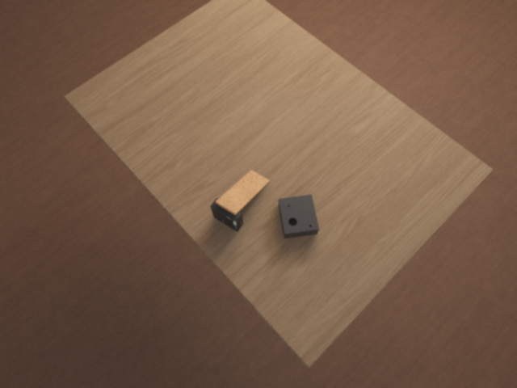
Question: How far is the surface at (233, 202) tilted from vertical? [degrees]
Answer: 61

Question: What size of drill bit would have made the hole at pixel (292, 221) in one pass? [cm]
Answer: 2.5

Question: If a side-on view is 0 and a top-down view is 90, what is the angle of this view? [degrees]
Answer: 66

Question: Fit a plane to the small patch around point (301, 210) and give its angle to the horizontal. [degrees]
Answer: 0

